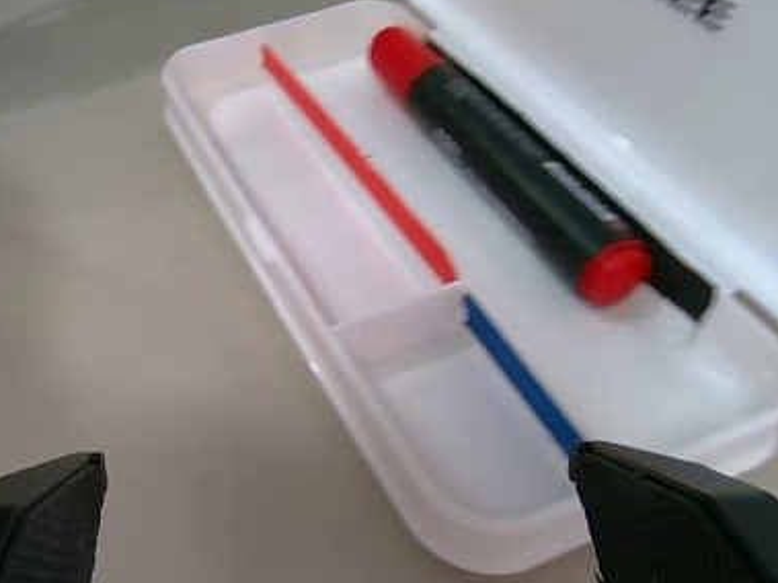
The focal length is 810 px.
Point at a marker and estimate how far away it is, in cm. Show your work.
Position in the image: (584, 235)
Edges: (484, 183), (535, 136)
Span in pixels = √((535 − 484)² + (183 − 136)²) = 69 px
Physical span ≈ 1.8 cm
Distance = focal length × physical span / span in pixels = 810 × 1.8 / 69 = 21.1 cm
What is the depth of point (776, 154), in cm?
16.3
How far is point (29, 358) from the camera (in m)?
0.212
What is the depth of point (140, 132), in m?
0.273
